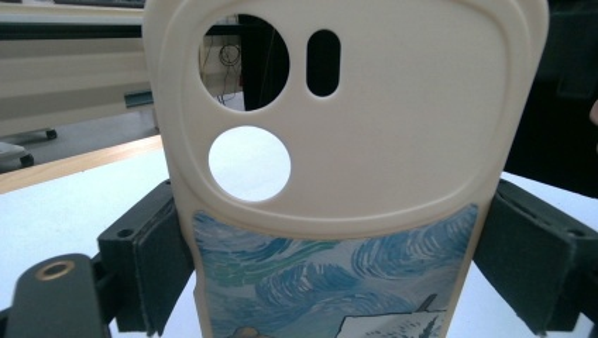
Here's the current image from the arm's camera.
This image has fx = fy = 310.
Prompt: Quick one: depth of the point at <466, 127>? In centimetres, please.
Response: Approximately 6.7 centimetres.

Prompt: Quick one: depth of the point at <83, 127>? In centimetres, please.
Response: Approximately 196.5 centimetres.

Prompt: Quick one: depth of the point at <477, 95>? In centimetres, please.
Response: Approximately 6.4 centimetres.

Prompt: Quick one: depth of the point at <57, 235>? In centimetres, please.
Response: Approximately 26.2 centimetres.

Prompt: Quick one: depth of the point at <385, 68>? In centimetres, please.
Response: Approximately 6.0 centimetres.

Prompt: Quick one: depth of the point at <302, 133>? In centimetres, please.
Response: Approximately 6.5 centimetres.

